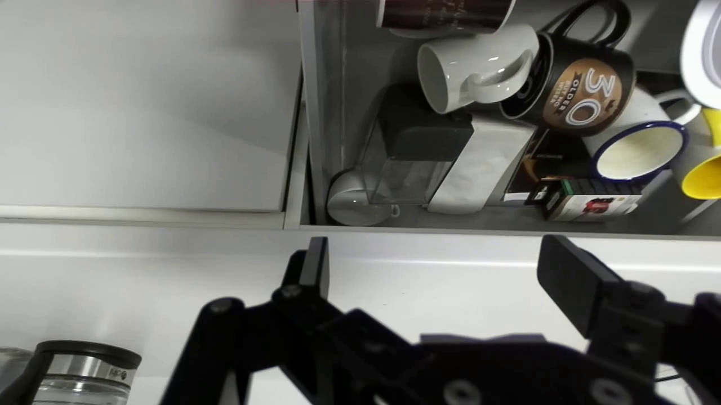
### The glossy white ceramic mug at column 467, row 64 is how far from the camera? Measure in cm. Reply in plain English.
The depth is 34.8 centimetres.

### Let me know the depth of point column 639, row 120. Measure in cm. Reply in plain English.
It's about 40.0 centimetres away.

### Tell me the distance from the viewpoint to point column 418, row 74. Measure in cm. Reply in plain English.
The depth is 41.3 centimetres.

